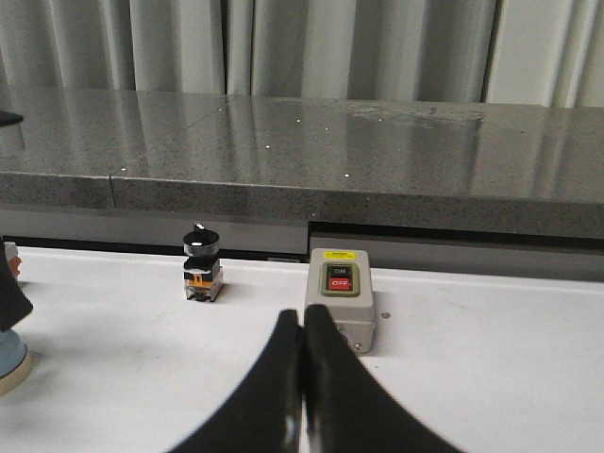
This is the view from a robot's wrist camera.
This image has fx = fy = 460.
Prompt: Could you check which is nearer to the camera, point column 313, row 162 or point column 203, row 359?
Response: point column 203, row 359

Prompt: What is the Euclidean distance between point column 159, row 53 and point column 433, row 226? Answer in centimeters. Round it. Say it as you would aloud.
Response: eighty-six centimetres

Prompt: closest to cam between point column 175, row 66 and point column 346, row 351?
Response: point column 346, row 351

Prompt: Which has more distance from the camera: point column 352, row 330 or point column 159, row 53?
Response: point column 159, row 53

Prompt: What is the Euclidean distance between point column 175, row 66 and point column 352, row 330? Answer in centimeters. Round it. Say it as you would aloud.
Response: ninety-two centimetres

